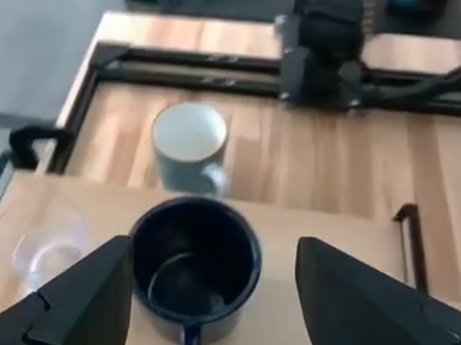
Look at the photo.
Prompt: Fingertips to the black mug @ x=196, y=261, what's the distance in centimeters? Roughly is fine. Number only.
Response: 31

